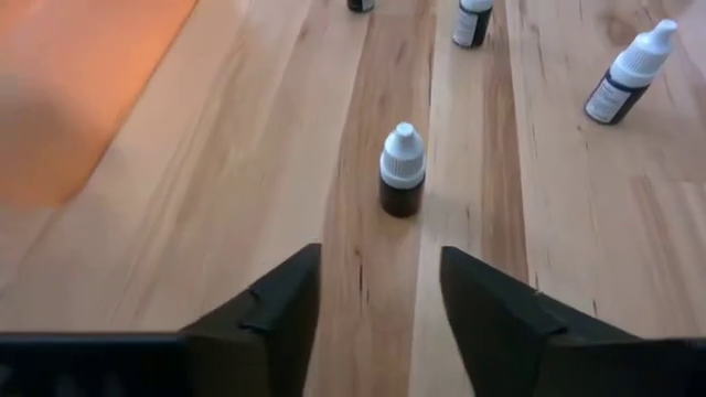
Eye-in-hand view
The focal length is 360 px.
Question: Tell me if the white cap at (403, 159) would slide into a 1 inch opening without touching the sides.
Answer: Yep.

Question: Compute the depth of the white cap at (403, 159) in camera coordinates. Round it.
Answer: Looks like 0.13 metres.

